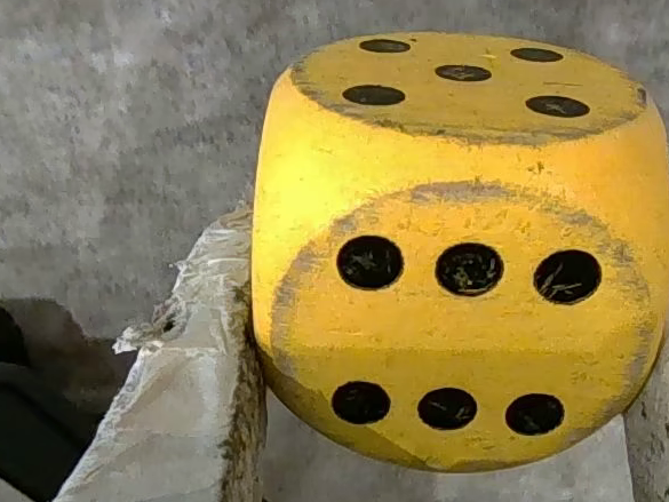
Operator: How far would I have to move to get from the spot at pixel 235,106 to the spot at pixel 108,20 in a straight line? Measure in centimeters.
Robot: 10.7 centimeters
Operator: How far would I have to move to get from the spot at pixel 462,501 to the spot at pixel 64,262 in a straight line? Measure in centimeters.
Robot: 35.6 centimeters
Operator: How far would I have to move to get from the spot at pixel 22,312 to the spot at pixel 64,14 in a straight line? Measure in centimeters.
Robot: 22.5 centimeters
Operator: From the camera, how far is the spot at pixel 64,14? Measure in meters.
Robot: 0.535 meters
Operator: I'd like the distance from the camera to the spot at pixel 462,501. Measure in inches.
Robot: 22.0 inches
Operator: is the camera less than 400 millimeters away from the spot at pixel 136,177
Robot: no
